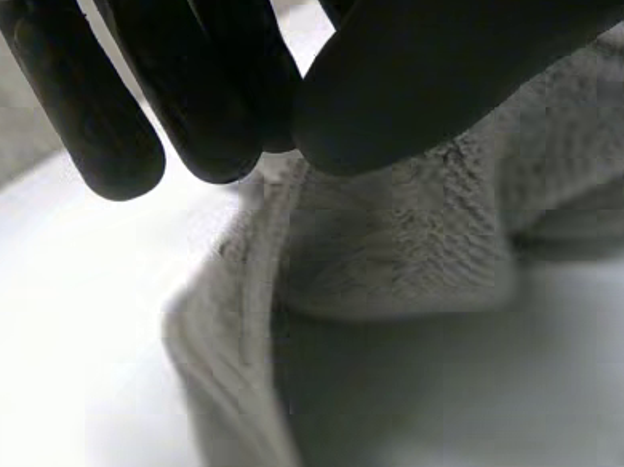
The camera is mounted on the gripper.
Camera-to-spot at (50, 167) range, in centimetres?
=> 68.0 centimeters
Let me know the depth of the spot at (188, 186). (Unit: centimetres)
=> 50.8 centimeters
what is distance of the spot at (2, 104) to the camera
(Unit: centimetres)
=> 67.0 centimeters
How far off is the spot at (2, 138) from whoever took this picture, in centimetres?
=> 67.7 centimeters
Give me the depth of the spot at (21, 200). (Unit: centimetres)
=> 63.0 centimeters
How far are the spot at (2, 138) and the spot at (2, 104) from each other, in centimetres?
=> 3.7 centimeters
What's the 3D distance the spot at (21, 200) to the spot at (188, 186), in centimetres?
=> 23.1 centimeters
